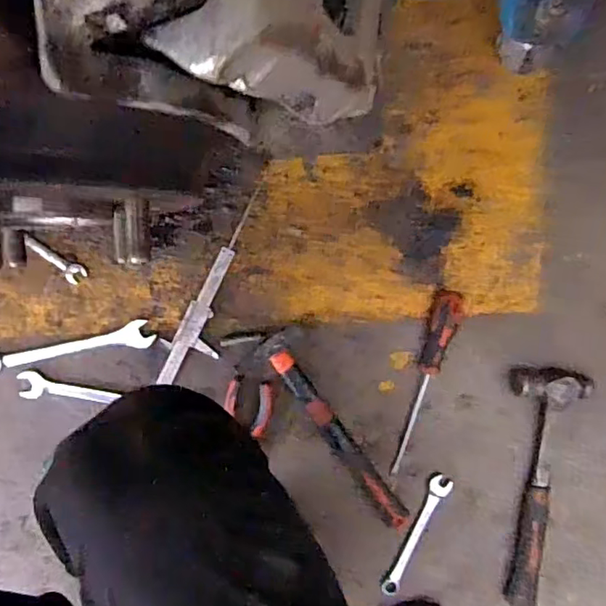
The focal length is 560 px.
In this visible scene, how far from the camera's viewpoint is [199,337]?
665mm

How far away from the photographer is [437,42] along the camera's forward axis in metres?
0.664

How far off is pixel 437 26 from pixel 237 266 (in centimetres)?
34.7

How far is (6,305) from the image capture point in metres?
0.644

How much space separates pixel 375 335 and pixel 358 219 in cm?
14.2

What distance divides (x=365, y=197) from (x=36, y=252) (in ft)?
1.273

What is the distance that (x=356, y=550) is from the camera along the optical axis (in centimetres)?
68.6

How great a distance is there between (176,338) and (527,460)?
458mm

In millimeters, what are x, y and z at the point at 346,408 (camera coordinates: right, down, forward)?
(54, 131, 695)

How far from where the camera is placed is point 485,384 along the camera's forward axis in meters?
0.715

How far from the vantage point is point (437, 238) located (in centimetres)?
69.4

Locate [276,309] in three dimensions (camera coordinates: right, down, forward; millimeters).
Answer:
(-32, 8, 676)

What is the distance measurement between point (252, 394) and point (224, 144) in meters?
0.292

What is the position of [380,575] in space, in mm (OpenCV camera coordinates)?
(97, 341, 693)

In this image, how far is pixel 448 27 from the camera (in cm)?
66.1

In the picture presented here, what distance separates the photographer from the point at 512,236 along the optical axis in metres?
0.709

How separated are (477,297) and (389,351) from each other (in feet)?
0.414

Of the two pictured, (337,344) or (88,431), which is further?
(337,344)

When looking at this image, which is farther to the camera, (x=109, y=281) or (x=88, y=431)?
(x=109, y=281)

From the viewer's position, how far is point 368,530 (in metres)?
0.692

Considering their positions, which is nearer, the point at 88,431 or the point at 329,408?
the point at 88,431
